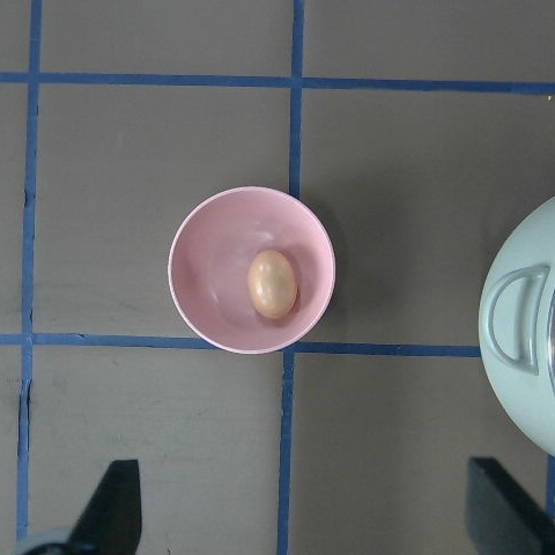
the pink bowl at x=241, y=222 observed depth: 46.5 centimetres
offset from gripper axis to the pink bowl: left: 2.8 centimetres, up: 7.4 centimetres
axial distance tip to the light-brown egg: 29.3 centimetres
